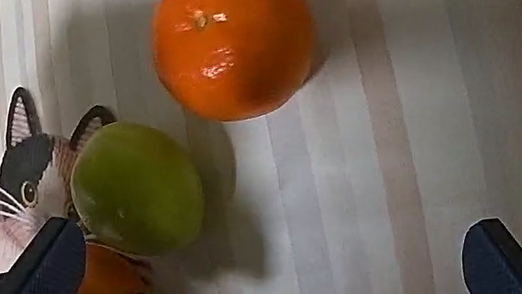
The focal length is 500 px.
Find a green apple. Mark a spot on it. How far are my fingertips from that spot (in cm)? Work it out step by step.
Where the fingertips would meet: pixel (275, 223), depth ≈ 12.9 cm
Green apple: pixel (138, 190), depth ≈ 18.5 cm
Forward = object depth − fingertip depth = 18.5 − 12.9 = 5.6 cm
Right of the fingertips ≈ -5.2 cm
Down from the fingertips ≈ 0.4 cm
Total distance = √(forward² + right² + down²) = √(5.6² + (-5.2)² + 0.4²) = 7.7 cm
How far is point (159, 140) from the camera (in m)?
0.20
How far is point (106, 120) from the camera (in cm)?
24.6
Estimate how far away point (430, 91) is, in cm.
18.9
